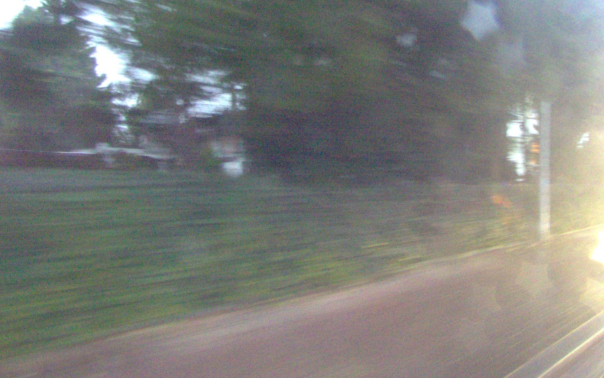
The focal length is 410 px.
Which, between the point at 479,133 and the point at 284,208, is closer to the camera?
the point at 284,208

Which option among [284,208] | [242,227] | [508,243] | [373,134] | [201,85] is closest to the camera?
[201,85]

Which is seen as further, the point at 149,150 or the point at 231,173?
the point at 149,150

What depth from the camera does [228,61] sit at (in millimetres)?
3224

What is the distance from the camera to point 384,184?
553 centimetres

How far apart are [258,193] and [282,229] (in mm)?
556

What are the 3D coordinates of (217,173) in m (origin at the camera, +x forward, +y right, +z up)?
(4.03, -0.80, 0.14)

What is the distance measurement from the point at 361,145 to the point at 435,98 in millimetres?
1341

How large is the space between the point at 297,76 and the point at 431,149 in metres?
2.93

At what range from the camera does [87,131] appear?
8923 millimetres

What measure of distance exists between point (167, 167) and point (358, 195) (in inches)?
96.9

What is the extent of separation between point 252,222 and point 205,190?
23.6 inches

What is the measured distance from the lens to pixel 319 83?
13.5ft

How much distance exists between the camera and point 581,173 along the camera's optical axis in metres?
10.0

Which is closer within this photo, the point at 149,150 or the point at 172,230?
the point at 172,230

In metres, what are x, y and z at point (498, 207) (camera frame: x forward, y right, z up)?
(7.49, 3.69, -0.33)

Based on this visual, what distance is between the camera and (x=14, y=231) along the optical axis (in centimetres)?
311

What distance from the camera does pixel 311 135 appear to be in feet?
16.0

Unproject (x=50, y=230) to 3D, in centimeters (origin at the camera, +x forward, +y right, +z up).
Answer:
(319, -184, -29)

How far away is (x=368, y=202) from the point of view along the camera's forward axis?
5.42 metres

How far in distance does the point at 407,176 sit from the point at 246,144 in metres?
2.43

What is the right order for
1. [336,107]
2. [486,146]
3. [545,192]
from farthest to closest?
[545,192], [486,146], [336,107]

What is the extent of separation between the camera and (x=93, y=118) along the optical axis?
914 cm
